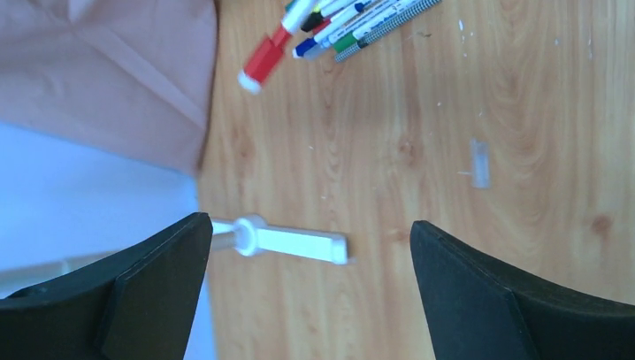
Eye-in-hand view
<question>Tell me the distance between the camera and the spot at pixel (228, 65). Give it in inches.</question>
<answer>around 22.7 in</answer>
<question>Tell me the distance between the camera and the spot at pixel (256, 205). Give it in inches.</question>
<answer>around 22.5 in</answer>
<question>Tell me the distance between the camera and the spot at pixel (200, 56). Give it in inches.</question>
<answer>around 22.8 in</answer>
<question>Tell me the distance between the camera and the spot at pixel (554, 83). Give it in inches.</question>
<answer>around 11.7 in</answer>
